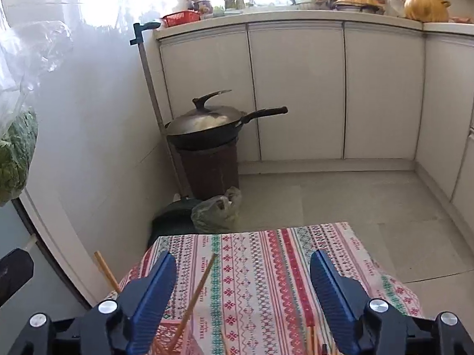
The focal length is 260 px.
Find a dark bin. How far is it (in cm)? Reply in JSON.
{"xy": [212, 171], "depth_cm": 99.1}
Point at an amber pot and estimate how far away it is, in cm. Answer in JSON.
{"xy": [423, 5], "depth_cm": 66.1}
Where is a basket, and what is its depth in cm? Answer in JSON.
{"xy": [186, 16], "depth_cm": 97.7}
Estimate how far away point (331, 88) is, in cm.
100.4
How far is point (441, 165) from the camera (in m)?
0.864
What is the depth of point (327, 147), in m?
1.165
